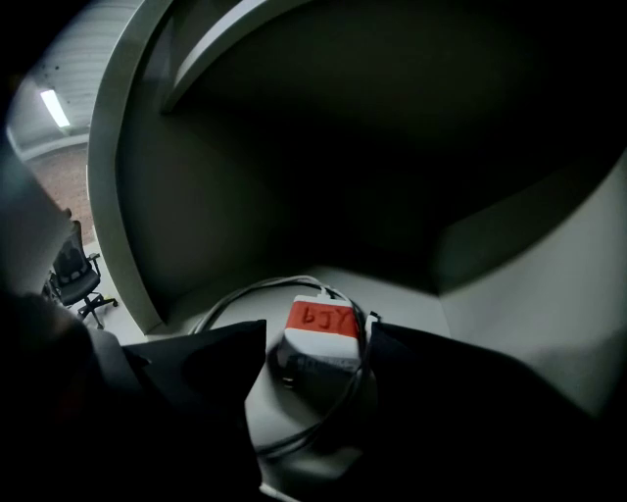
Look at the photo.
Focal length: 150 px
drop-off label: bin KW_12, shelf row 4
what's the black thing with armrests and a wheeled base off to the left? an office chair
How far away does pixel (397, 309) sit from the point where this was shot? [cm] 16.4
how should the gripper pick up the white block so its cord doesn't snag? grip it gently by its sides and lift slowly, keeping the looped cable clear of the fingers.
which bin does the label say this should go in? KW_12
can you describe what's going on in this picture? a dark gripper is reaching into a dim, pale-walled compartment where a white charger with a red label sits with its cable looped around it. outside on the left, there's a black office chair and a bright ceiling light.
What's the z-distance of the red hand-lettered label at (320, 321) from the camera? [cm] 9.2
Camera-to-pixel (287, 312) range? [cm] 14.5
